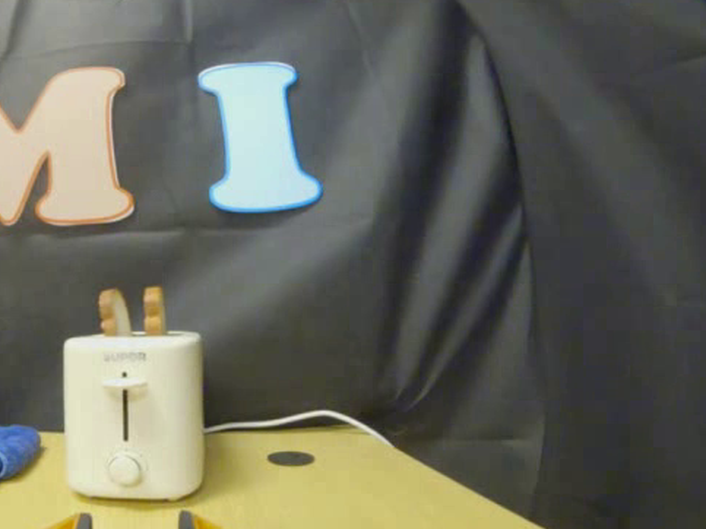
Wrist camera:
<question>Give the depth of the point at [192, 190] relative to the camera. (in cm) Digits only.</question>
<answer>76.6</answer>
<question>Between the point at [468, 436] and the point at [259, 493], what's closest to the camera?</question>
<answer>point at [259, 493]</answer>
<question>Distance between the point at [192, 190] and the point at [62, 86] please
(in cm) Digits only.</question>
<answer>34.7</answer>
